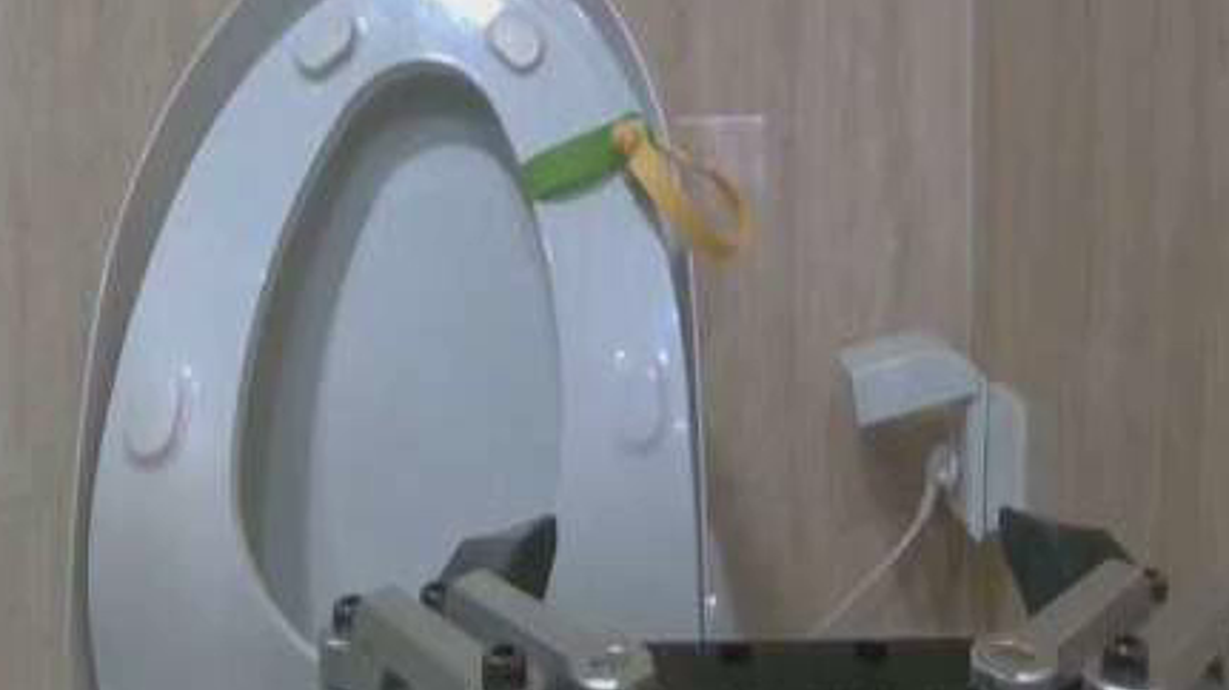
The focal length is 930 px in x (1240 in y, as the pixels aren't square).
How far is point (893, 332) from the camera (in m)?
0.965
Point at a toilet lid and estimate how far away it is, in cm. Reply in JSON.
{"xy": [369, 360], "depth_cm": 63.3}
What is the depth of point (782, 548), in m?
0.962
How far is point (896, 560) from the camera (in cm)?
96.1
